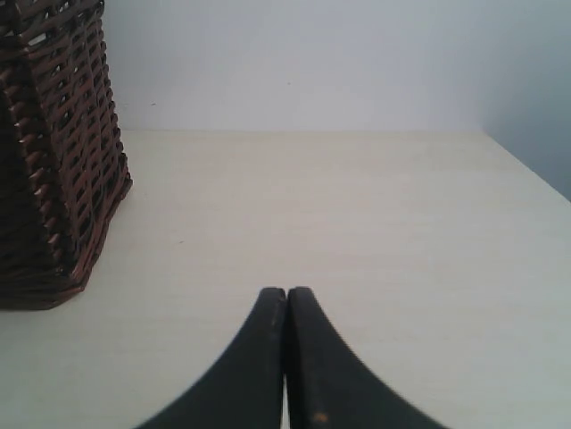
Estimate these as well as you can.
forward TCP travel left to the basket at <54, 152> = 21.7 cm.
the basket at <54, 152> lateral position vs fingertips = Left by 16.5 cm.
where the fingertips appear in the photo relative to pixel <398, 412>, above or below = Above.
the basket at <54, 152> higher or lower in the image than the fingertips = Higher.
